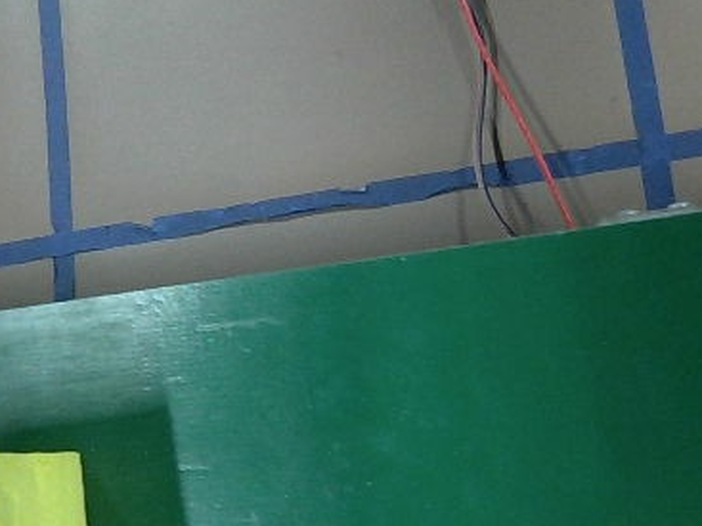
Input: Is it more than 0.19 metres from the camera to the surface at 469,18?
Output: yes
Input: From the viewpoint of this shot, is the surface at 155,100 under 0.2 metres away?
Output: no
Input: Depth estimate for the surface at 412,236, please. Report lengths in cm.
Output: 34.0 centimetres
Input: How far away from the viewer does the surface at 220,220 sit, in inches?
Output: 14.1 inches
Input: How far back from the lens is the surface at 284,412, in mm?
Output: 270 millimetres
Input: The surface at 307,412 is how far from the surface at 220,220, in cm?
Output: 11.7 centimetres
